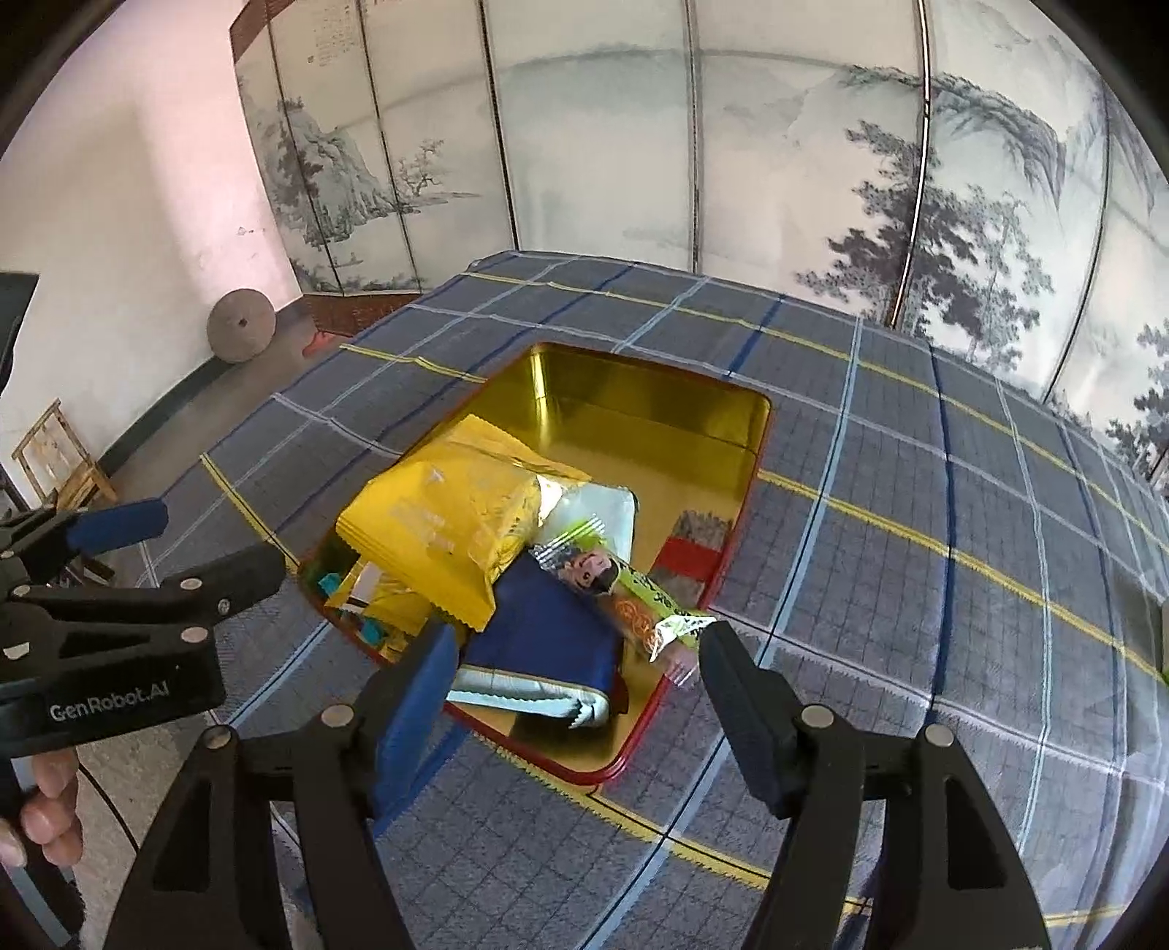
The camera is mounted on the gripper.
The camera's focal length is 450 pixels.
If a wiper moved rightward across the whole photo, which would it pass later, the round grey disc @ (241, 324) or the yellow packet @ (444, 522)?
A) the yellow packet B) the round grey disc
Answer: A
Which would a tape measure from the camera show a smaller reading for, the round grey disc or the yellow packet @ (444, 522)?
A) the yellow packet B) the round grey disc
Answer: A
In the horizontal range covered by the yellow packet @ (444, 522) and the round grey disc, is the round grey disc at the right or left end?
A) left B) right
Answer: A
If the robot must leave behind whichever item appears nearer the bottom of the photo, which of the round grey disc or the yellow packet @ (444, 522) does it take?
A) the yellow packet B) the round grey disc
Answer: B
